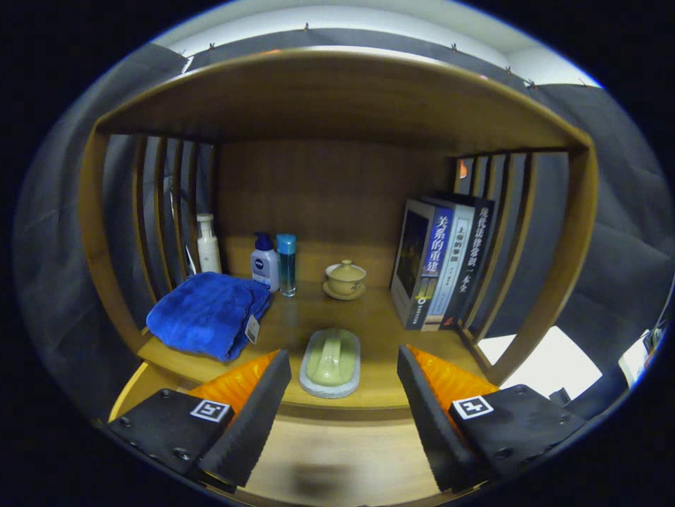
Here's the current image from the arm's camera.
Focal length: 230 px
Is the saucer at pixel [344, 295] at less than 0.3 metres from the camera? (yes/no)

no

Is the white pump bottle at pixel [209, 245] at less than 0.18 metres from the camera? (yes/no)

no

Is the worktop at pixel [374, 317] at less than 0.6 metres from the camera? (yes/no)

yes

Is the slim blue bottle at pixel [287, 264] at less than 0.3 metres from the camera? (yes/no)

no

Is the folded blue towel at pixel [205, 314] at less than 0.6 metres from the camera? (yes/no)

yes

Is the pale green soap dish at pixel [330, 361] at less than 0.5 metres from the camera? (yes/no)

yes

